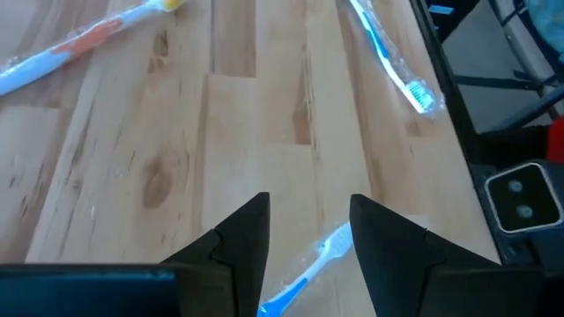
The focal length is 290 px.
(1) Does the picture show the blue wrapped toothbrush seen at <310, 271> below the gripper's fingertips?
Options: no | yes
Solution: yes
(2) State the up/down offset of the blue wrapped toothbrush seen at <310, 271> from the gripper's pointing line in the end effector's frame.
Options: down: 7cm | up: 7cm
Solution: down: 7cm
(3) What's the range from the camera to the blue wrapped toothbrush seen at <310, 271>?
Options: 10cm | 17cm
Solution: 17cm
